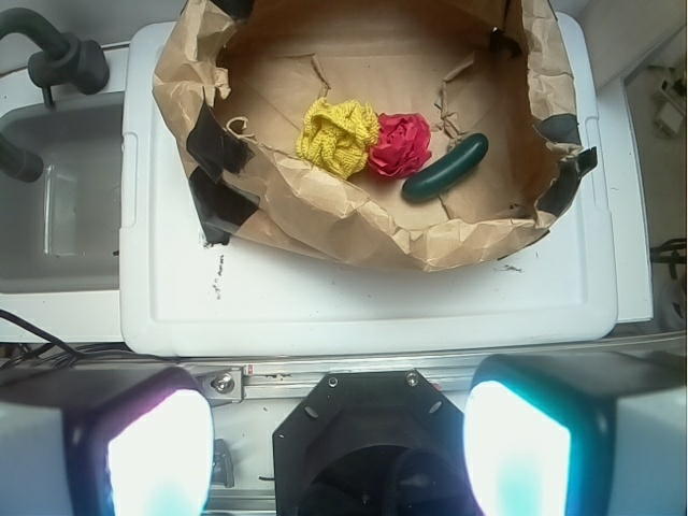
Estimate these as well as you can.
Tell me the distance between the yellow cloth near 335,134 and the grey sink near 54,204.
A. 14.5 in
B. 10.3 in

B

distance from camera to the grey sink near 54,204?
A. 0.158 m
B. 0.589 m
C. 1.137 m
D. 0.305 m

D

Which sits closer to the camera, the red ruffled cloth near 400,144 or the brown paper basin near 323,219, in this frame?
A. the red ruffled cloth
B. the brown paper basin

B

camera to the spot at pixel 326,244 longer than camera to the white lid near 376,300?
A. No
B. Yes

A

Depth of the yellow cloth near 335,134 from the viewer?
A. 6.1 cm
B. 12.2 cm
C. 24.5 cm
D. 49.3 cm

C

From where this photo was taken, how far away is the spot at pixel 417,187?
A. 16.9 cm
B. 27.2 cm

B

